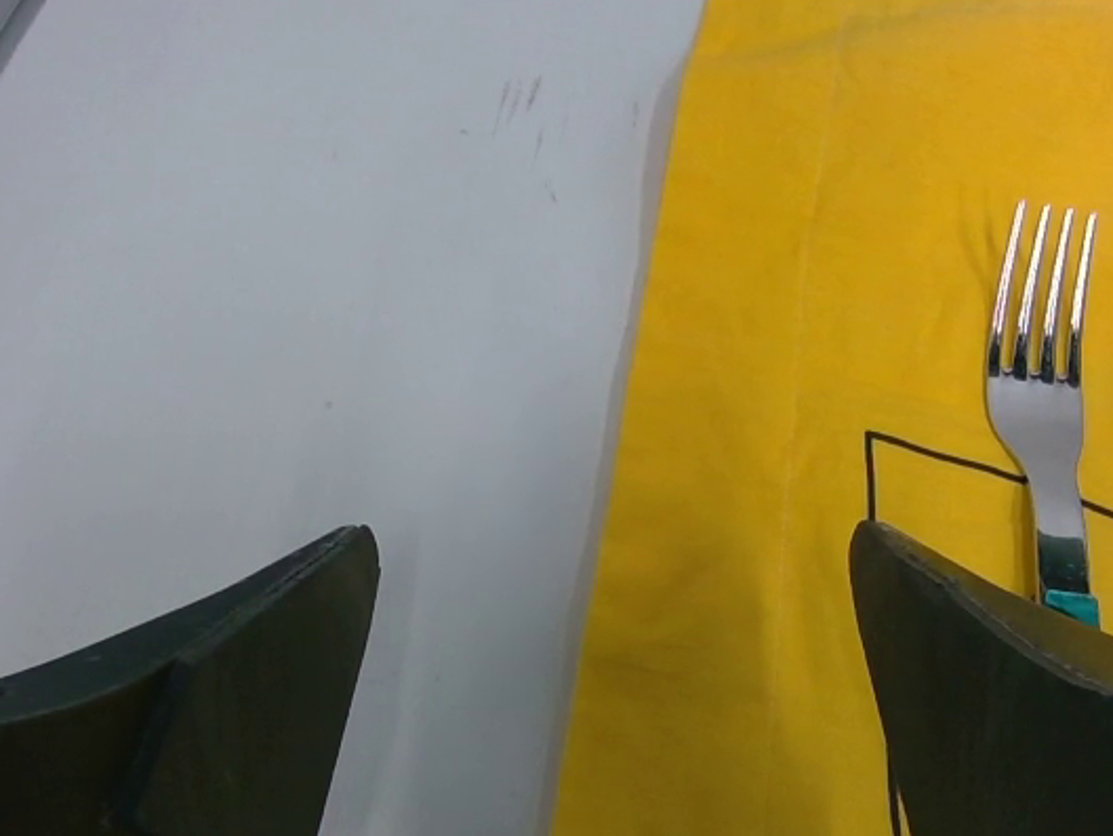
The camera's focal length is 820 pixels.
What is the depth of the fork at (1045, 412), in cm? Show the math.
Actual size ≈ 2.3 cm
Opposite edges: (989, 413), (1082, 412)
Apparent size = √((1082 − 989)² + (413 − 412)²) = 93 px
Depth = focal length × actual size / apparent size = 820 × 2.3 / 93 = 20.3 cm
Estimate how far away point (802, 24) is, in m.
0.257
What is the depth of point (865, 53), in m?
0.251
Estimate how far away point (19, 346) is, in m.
0.216
